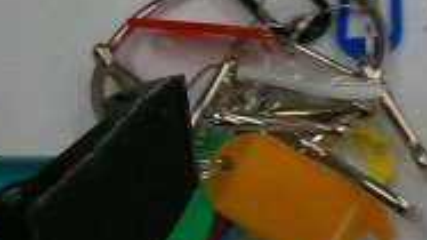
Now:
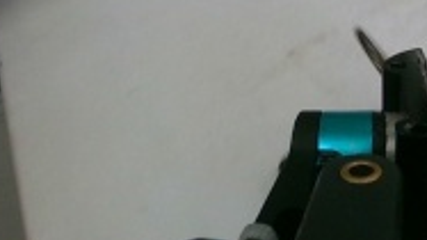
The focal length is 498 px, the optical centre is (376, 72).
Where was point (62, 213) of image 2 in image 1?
out of view
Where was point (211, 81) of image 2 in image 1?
out of view
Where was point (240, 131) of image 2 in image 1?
out of view
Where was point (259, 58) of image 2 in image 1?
out of view
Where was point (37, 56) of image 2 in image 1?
out of view
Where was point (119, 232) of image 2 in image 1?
[21, 83]
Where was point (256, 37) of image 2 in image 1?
out of view
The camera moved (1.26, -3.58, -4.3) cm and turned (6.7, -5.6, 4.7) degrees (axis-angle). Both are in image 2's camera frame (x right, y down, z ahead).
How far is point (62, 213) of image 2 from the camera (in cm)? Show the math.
In image 1: out of view, so can't triangulate
Depth ≈ 21.5 cm
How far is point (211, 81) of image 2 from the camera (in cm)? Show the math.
In image 1: out of view, so can't triangulate
Depth ≈ 26.0 cm
